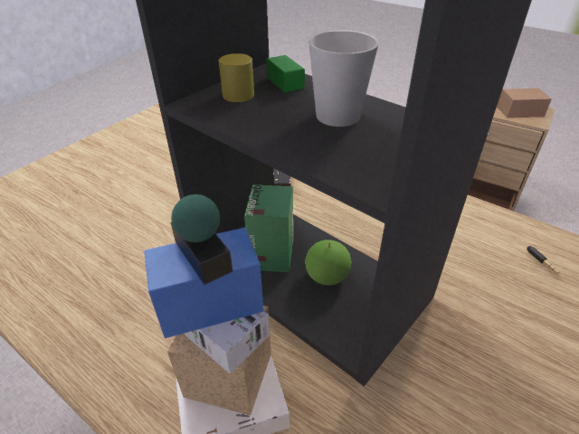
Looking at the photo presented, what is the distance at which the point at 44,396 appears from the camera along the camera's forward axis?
1.329 m

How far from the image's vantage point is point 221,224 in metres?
0.718

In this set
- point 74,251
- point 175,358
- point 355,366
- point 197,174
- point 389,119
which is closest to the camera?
point 175,358

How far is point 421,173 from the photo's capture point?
0.356 metres

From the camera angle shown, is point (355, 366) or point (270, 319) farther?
point (270, 319)

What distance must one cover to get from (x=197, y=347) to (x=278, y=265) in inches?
9.94

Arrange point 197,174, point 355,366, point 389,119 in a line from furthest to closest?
point 197,174
point 355,366
point 389,119

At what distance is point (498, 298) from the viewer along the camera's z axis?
65.4 centimetres

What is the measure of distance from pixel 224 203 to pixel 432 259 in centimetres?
34.0

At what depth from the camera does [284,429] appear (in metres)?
0.509

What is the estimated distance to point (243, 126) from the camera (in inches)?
19.29

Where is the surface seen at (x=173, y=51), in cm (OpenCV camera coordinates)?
(-13.8, -19.6, 50.8)

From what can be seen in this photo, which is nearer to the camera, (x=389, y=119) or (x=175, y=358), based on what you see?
(x=175, y=358)

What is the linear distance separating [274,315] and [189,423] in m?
0.191

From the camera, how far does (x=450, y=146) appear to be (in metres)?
0.387

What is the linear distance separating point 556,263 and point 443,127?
0.503 meters

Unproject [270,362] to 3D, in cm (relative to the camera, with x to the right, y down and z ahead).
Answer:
(-2.3, 18.1, 53.4)

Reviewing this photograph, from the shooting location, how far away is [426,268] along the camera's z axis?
530mm

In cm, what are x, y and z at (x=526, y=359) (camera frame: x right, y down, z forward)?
(31.9, 19.2, 57.6)

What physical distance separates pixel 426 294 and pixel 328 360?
165 millimetres

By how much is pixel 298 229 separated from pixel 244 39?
0.327 m

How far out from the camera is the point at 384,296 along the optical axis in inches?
17.05
